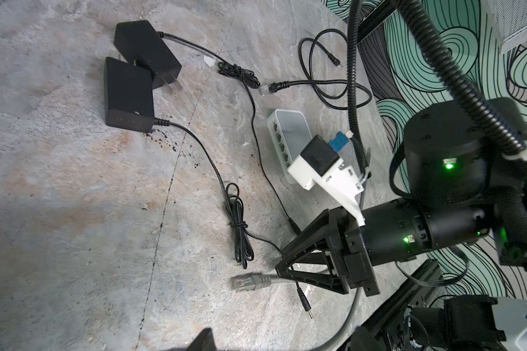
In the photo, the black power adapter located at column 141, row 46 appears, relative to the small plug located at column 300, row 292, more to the left.
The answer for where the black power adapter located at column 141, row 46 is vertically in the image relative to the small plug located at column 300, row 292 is up.
